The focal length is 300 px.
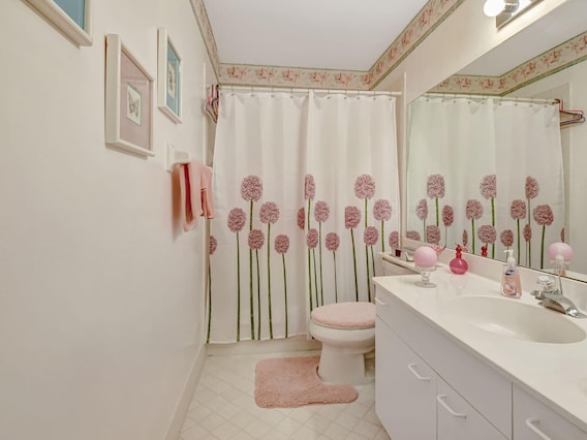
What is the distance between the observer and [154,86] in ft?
3.66

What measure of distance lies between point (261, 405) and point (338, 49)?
266cm

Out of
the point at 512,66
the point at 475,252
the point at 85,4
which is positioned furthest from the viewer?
the point at 475,252

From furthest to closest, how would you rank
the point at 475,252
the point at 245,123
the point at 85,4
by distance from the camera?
the point at 245,123
the point at 475,252
the point at 85,4

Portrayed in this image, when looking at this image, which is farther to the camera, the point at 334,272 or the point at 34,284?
the point at 334,272

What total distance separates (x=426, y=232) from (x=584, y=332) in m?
1.20

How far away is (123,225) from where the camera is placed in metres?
0.89

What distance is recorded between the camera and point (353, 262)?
2308 millimetres

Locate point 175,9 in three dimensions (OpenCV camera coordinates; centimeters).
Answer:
(-55, -99, 141)

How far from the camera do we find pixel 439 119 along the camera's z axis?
6.17ft

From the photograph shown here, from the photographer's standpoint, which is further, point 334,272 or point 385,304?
point 334,272

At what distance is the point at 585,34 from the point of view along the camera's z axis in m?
1.04

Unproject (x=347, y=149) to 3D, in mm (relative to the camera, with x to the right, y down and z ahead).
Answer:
(420, -546, 2294)

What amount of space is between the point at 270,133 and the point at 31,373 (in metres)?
1.96

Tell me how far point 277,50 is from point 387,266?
6.50 ft

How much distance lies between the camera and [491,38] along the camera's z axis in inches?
57.1

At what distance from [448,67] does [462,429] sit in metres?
1.82

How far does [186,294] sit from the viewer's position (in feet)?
5.62

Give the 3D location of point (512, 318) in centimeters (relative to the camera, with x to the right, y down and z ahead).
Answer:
(84, 38, 113)

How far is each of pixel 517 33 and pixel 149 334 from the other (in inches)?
77.7

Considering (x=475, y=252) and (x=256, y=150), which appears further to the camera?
(x=256, y=150)

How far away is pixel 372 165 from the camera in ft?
7.55

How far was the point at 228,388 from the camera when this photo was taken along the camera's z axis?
1892mm
